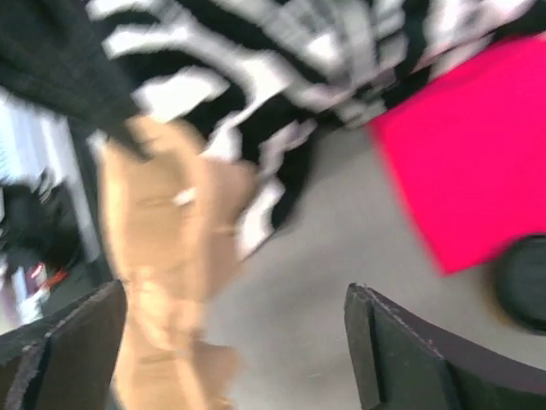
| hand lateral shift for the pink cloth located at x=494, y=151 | 274 millimeters right |
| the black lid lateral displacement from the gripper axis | 253 millimeters right |
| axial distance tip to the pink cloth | 303 millimeters |
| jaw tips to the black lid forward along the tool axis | 133 millimeters |
